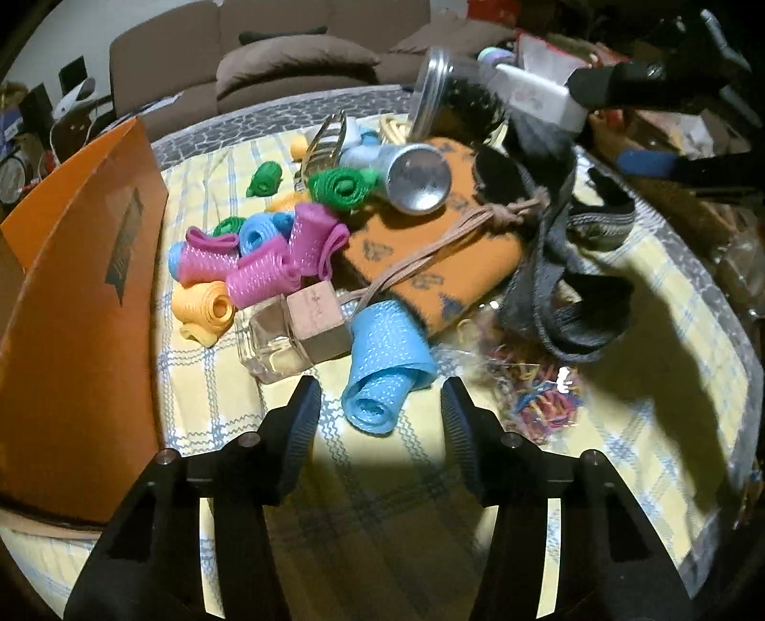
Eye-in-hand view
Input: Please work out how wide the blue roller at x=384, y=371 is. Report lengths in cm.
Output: 3.4 cm.
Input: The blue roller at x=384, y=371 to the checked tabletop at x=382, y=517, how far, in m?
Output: 0.058 m.
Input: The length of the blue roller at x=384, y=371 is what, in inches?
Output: 2.1 in.
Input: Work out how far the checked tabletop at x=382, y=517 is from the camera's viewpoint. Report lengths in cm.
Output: 9.1 cm.
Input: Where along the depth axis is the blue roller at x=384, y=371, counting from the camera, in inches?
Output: 4.1 in.
